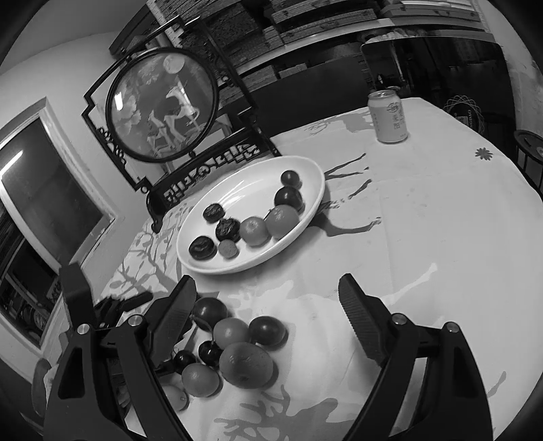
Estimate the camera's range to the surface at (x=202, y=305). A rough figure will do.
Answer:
20 cm
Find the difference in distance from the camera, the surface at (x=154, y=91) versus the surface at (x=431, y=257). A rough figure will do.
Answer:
23 cm
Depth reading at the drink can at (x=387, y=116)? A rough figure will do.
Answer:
28 cm
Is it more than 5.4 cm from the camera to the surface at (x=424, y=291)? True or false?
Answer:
True
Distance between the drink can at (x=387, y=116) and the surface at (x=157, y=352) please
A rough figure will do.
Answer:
40 cm
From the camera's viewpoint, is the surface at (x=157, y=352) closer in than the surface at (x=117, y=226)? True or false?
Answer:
True
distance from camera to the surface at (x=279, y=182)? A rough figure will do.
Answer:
36 cm
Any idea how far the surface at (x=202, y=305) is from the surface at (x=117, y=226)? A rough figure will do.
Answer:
133 cm
